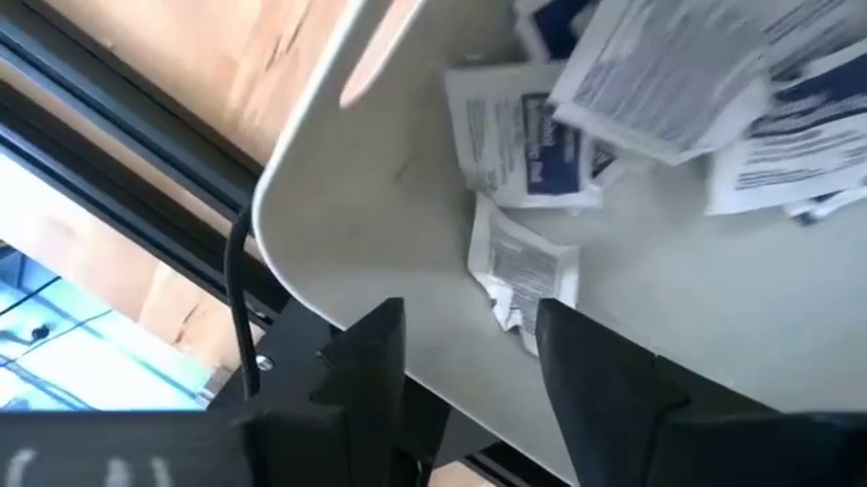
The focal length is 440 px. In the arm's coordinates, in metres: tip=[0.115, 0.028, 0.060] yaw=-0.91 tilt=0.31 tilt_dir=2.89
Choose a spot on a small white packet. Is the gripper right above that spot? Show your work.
Small white packet: at (524, 156)
Going straight down, the gripper lands at: (505, 219)
Gap right in the picture ≈ 0.004 m
Gap up in the picture ≈ 0.021 m
Picture right, in the arm's axes = (cos(yaw), sin(yaw)) = (cos(-0.91), sin(-0.91)) = (0.614, -0.790)
Picture up, in the arm's axes = (-sin(yaw), cos(yaw)) = (0.790, 0.614)
Move = gap right × picture right + gap up × picture up = 0.004 × (0.614, -0.790) + 0.021 × (0.790, 0.614) = (0.019, 0.010) m
Goal = tip + move = (0.115, 0.028) + (0.019, 0.010) = (0.134, 0.038) m
Distance to move = √(0.019² + 0.010²) = 0.021 m
Lined up (within 0.02 m)? 0.021 ≥ 0.02, so no
